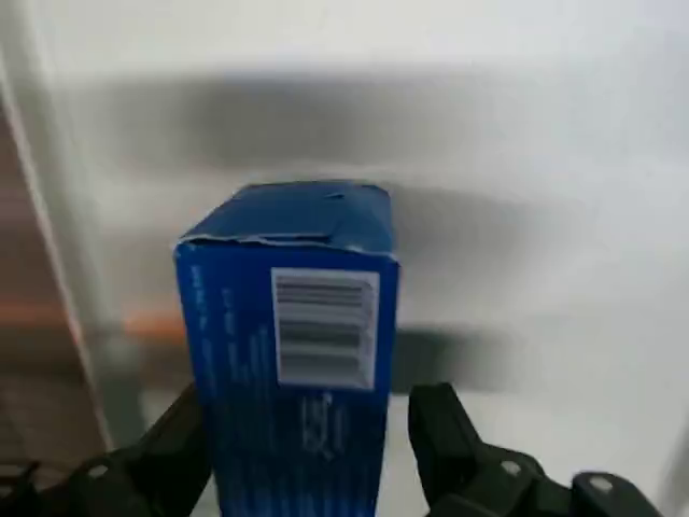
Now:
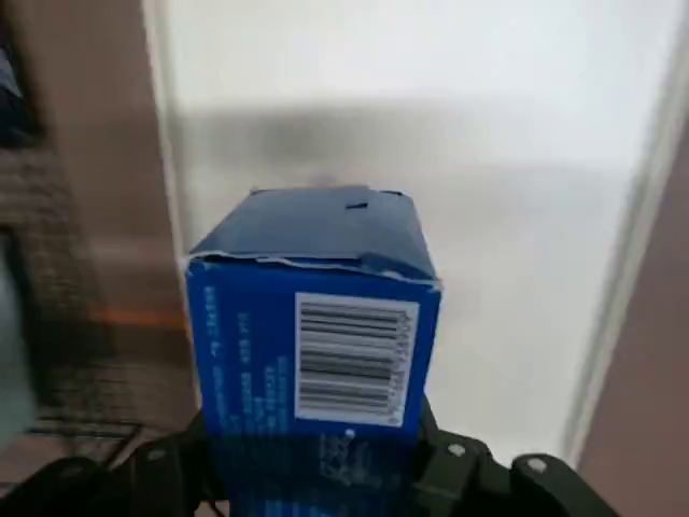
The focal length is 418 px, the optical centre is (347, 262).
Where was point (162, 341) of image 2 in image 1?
[45, 347]
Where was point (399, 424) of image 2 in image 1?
on the gripper
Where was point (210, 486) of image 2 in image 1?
on the gripper
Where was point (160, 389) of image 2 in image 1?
[54, 414]
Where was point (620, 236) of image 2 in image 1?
out of view
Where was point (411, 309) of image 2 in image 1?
moved
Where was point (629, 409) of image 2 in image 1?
out of view
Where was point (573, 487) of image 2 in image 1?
on the gripper
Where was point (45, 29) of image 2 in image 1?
out of view
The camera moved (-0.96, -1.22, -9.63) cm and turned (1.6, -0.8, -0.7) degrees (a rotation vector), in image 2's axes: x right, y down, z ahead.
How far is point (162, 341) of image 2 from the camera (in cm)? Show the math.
Match in image 1: (45, 347)
Lens distortion: small
Without the rotation = (45, 347) rotated by (-1.6, 0.8, 0.7) degrees = (51, 355)
Shift in x = 51 - 162 = -111 px
Pixels from centre = 51 - 347 = -296 px
Depth = (focal length × move right - pixels from centre × move ahead) / shift = (418 × (-0.96) - (-296) × (-9.63)) / (-111) = (-401.28 - 2850.48) / (-111) = -3251.76 / (-111) = 29.3 cm
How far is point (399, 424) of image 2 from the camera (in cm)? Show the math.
Match in image 1: it moves with the camera, so can't triangulate
Depth ≈ 9.9 cm
